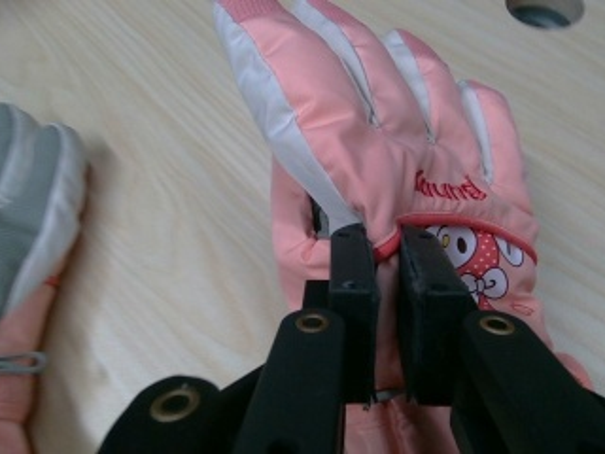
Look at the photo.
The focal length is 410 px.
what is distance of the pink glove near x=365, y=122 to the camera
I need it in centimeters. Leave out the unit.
10.7

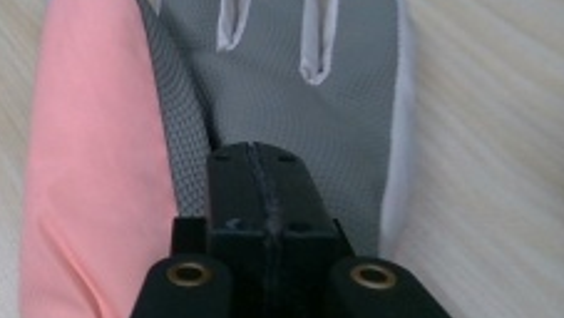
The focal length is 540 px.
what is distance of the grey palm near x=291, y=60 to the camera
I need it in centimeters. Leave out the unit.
18.0

